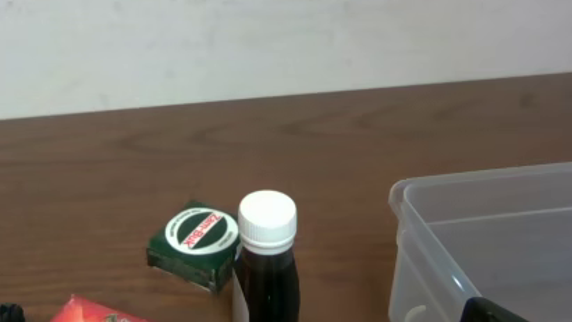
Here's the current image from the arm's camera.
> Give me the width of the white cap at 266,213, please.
~2.8 cm
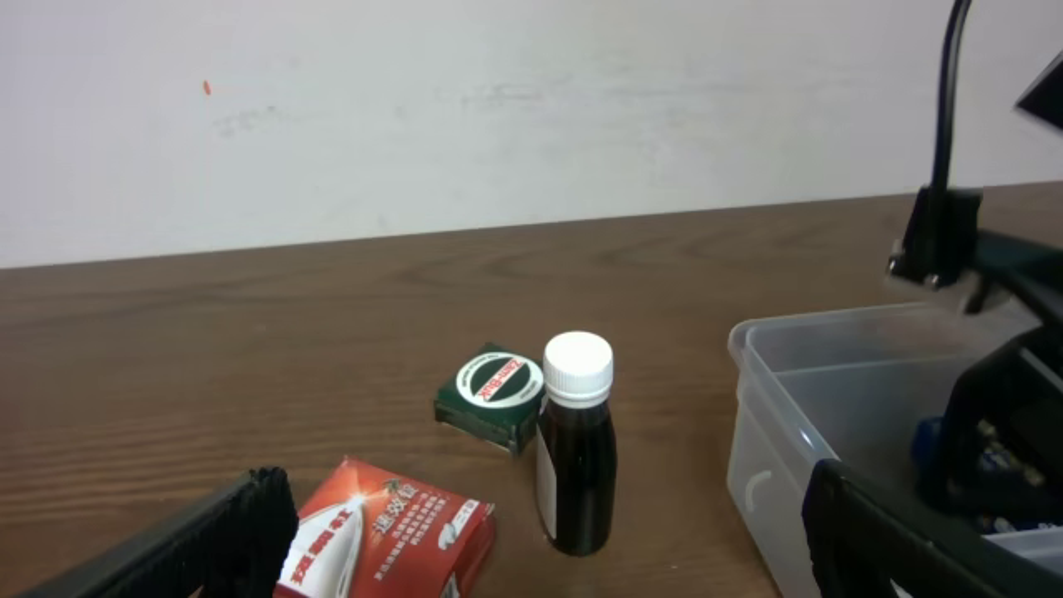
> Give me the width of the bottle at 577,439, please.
~3.6 cm
